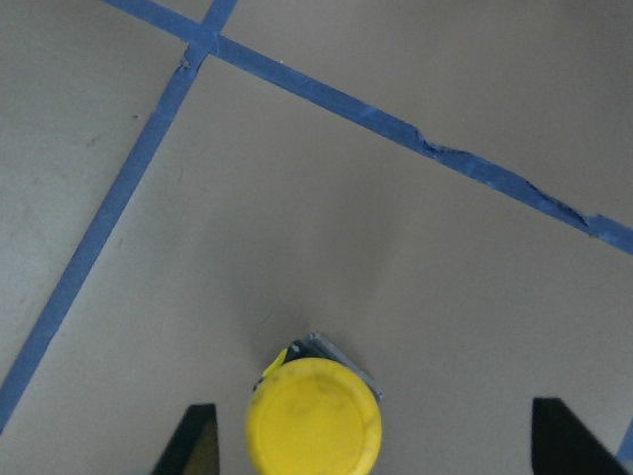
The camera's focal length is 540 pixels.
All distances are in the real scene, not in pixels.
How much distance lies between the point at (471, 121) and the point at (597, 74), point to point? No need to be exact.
6 cm
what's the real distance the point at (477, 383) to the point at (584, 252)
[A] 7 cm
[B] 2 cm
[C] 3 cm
[A]
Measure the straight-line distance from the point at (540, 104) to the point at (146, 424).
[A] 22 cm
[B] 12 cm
[A]
